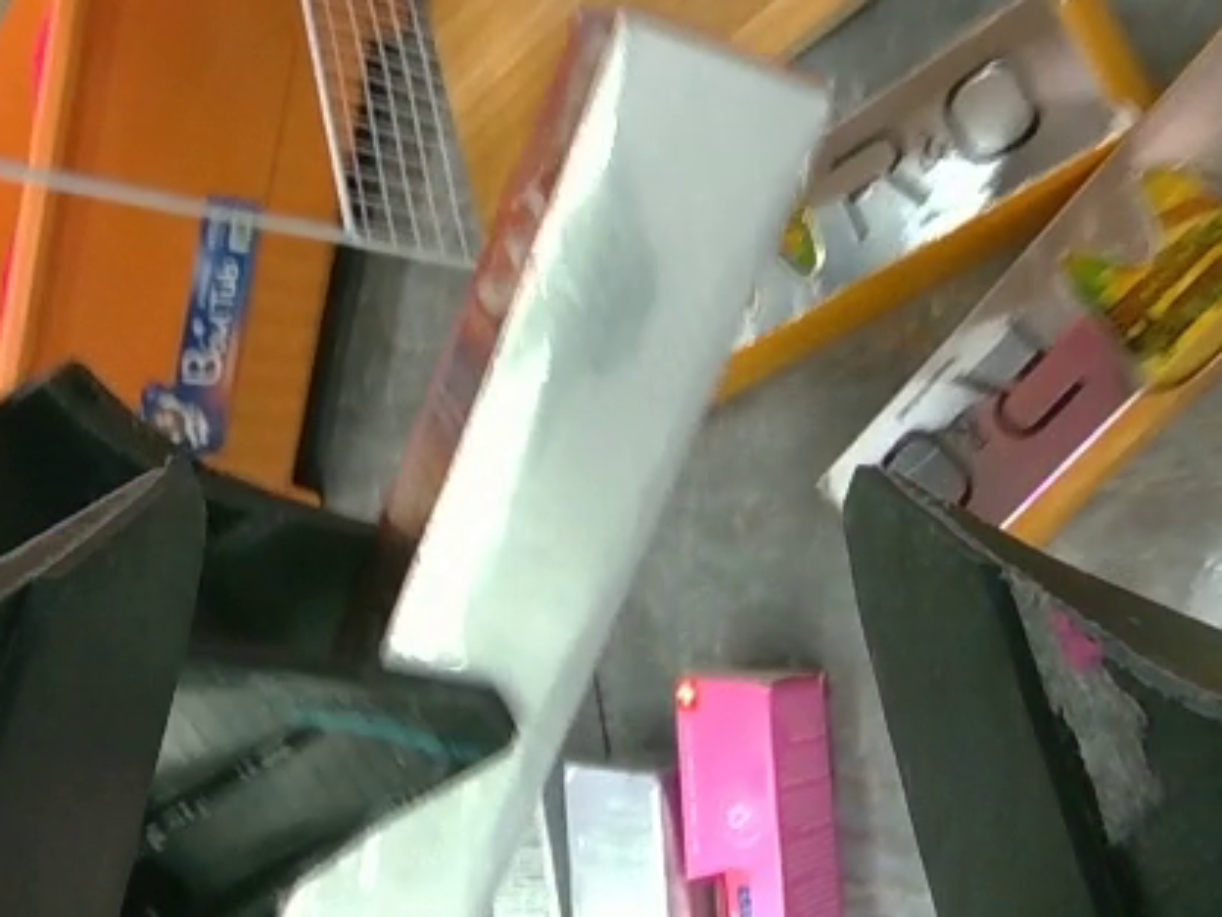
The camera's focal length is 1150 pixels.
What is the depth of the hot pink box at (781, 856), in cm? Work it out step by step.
Actual size ≈ 4.9 cm
Edges: (684, 864), (840, 852)
Apparent size = √((840 - 684)² + (864 - 852)²) = 156 px
Depth = focal length · actual size / apparent size = 1150 · 4.9 / 156 = 36.1 cm
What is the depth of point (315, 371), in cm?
61.6
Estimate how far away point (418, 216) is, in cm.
55.7
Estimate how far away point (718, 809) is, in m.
0.358
